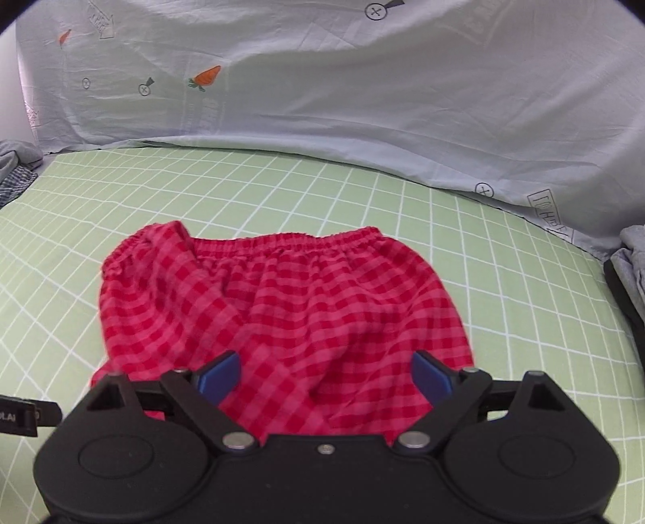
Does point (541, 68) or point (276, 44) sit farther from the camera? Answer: Point (276, 44).
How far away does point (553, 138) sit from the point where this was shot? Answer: 10.8 inches.
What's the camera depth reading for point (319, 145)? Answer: 15.5 inches.
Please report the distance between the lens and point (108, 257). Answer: 7.2 inches.
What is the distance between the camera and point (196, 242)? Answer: 9.5 inches.
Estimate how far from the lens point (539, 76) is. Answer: 9.3 inches.
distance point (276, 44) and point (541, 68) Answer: 13.5 inches.
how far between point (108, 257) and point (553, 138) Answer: 19.4 inches.
